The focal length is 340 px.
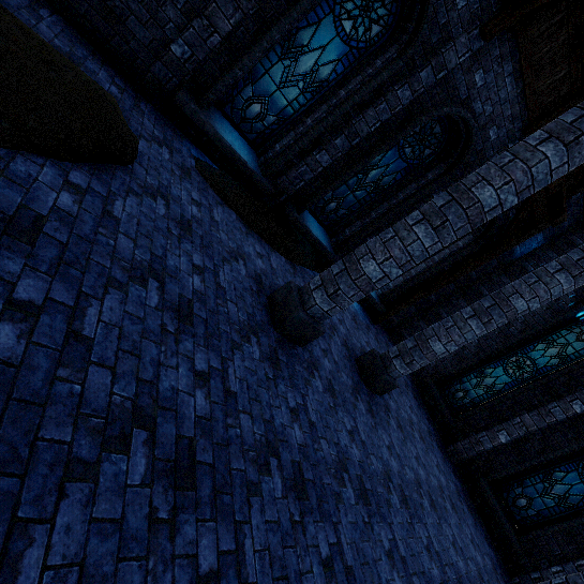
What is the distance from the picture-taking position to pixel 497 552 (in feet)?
28.0

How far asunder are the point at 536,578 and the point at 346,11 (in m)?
12.4

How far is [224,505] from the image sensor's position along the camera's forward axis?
2655 millimetres

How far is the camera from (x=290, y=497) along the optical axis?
3.33 meters

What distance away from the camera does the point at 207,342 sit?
3576mm

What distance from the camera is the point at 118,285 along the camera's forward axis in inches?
118

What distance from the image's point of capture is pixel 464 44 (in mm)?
6169

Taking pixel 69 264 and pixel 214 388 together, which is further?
pixel 214 388

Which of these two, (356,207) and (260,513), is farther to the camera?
(356,207)

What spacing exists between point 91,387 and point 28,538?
84 centimetres

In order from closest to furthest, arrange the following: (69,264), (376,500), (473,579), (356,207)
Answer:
(69,264), (376,500), (473,579), (356,207)

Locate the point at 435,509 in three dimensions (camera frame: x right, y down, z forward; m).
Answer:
(2.72, 4.12, 6.51)

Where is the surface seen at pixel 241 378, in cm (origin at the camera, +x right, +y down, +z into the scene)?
(-54, 93, 372)

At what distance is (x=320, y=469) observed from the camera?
402cm

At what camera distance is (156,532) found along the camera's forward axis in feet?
7.03

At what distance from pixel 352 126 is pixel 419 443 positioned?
7.25m

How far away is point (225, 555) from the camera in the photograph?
2.43m

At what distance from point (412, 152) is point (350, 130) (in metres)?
2.04

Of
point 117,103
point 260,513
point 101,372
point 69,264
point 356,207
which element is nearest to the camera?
point 101,372

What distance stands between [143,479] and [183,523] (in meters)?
0.41

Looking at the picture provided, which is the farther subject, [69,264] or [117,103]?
[117,103]

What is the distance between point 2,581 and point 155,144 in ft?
16.8

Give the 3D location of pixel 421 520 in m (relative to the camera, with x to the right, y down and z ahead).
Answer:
(2.14, 3.76, 5.67)
